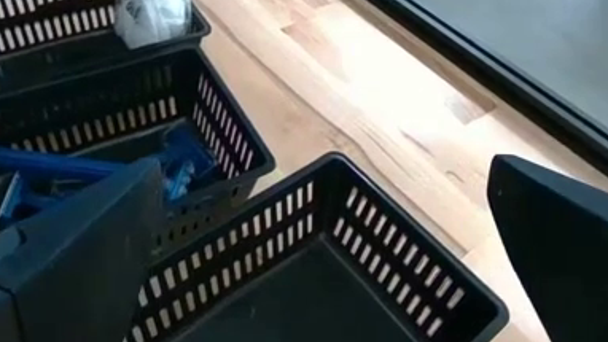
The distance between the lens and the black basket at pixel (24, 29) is 38 centimeters.
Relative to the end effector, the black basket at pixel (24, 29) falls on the left.
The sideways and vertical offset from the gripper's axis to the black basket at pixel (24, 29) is 21 centimeters to the left and 3 centimeters down.
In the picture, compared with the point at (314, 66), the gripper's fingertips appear lower.
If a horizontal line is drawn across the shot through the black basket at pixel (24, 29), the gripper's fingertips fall below it.
